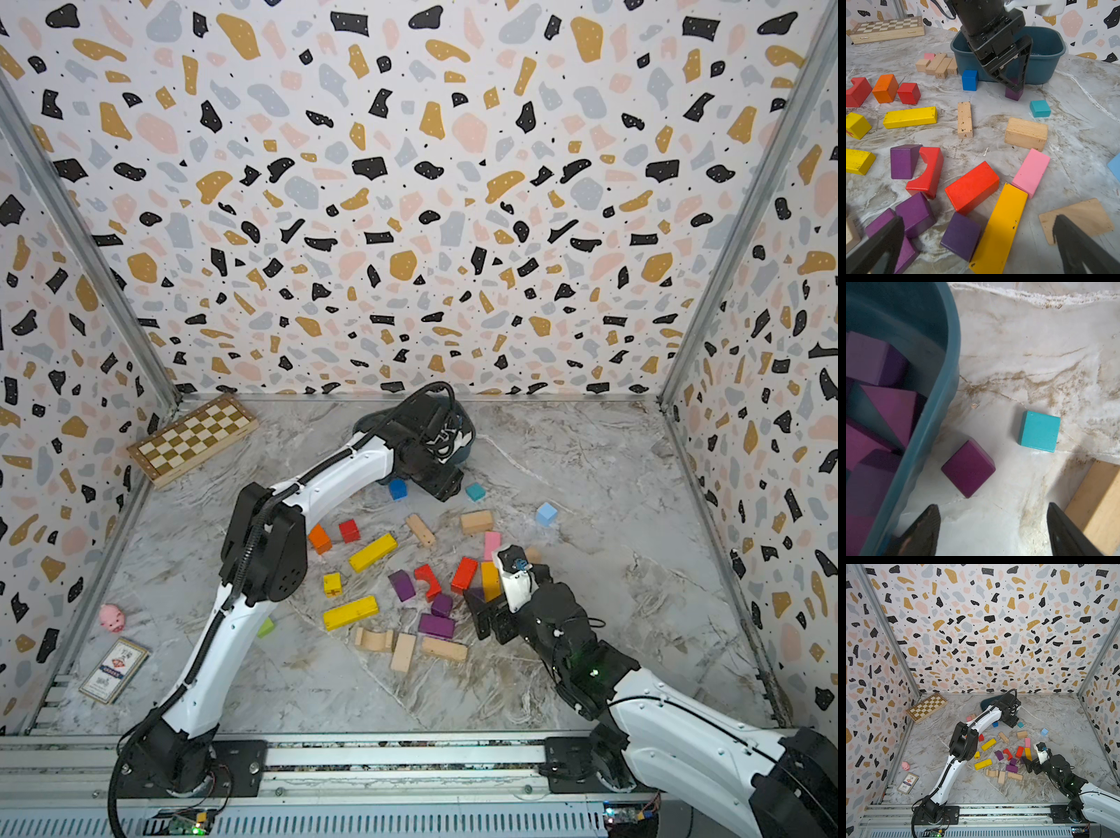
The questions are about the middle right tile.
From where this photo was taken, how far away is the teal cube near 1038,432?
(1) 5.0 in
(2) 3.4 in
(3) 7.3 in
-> 1
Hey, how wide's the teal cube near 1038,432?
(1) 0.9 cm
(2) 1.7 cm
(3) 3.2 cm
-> 3
